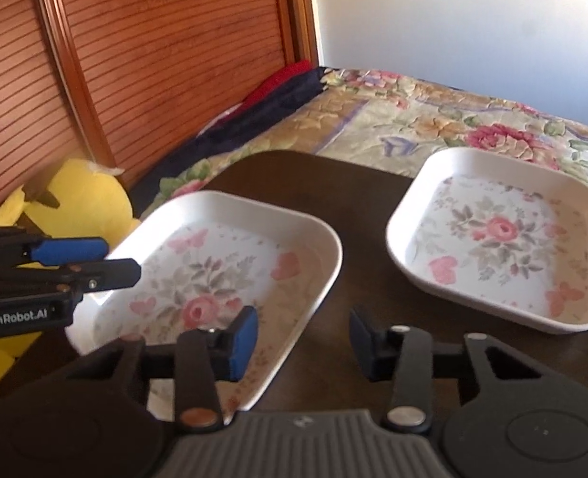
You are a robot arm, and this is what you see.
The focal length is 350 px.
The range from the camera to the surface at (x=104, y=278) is 19 centimeters.
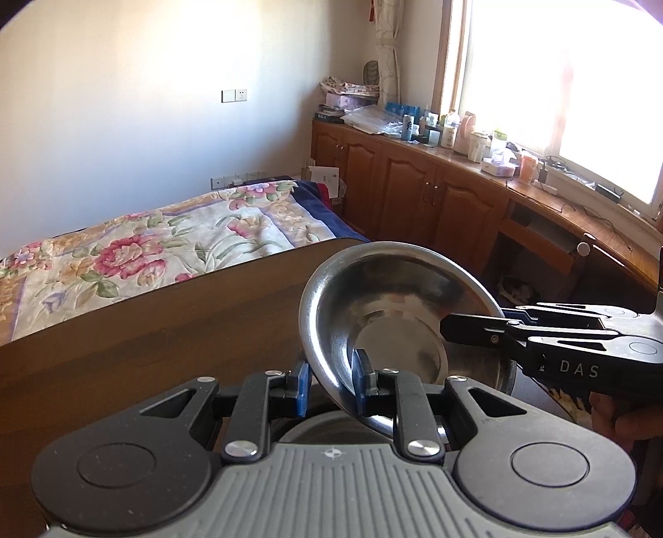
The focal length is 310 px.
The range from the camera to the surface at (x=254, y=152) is 196 centimeters.
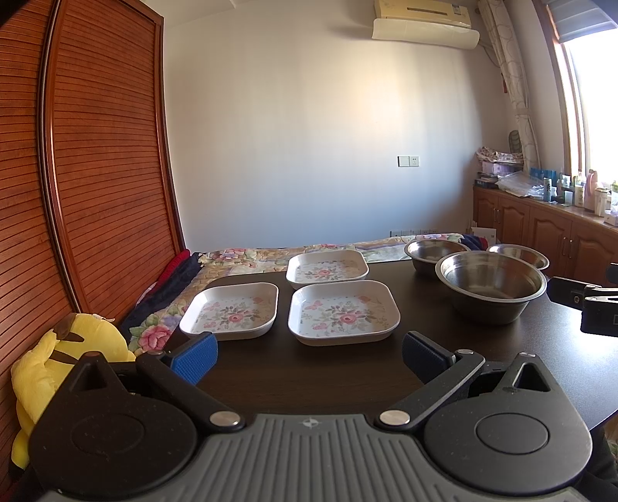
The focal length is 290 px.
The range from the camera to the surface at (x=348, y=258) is 60 centimeters.
